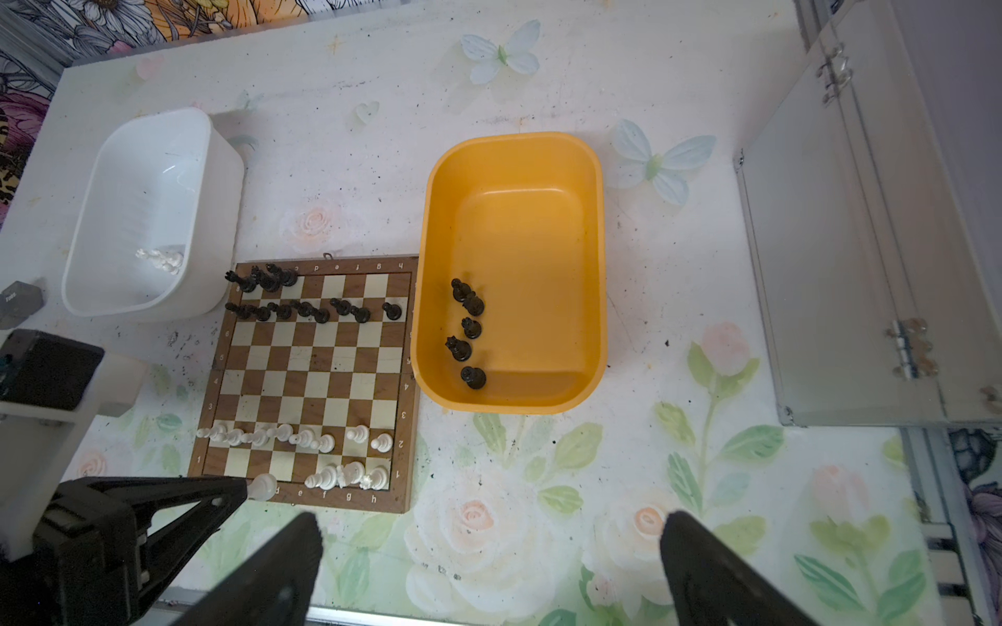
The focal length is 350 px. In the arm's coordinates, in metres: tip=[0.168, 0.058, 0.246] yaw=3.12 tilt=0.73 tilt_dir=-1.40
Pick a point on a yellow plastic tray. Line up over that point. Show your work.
Yellow plastic tray: at (513, 233)
Where the gripper would land: (533, 455)
Offset right in the picture ≈ -0.014 m
Offset up in the picture ≈ 0.214 m
Picture right, in the arm's axes = (cos(yaw), sin(yaw)) = (cos(3.12), sin(3.12)) = (-1.000, 0.022)
Picture up, in the arm's axes = (-sin(yaw), cos(yaw)) = (-0.022, -1.000)
Move = offset right × picture right + offset up × picture up = -0.014 × (-1.000, 0.022) + 0.214 × (-0.022, -1.000) = (0.009, -0.214) m
Target = tip + move = (0.168, 0.058) + (0.009, -0.214) = (0.177, -0.156) m
Distance to move = √(0.009² + (-0.214)²) = 0.214 m
Lined up before moving (within 0.02 m)? 0.214 ≥ 0.02, so no
